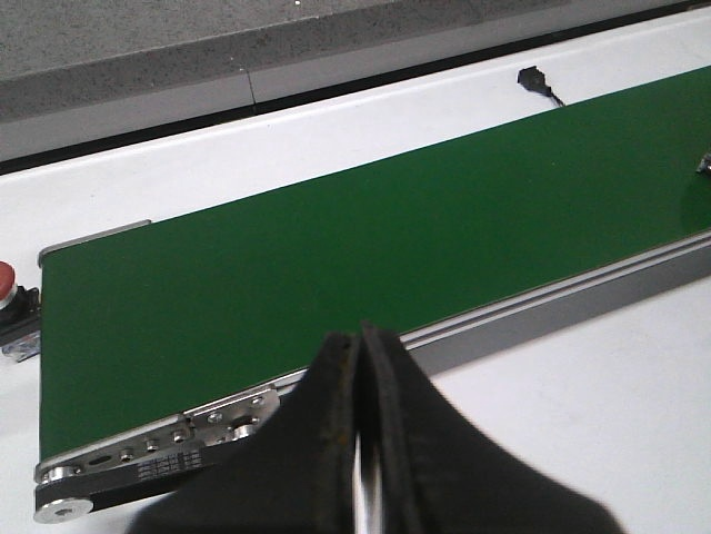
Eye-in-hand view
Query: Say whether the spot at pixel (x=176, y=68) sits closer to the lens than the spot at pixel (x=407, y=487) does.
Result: No
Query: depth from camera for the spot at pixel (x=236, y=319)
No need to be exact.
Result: 34cm, roughly.
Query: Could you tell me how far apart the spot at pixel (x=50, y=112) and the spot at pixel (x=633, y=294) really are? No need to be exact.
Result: About 52cm apart.
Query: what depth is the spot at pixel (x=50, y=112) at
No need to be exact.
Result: Looks like 51cm.
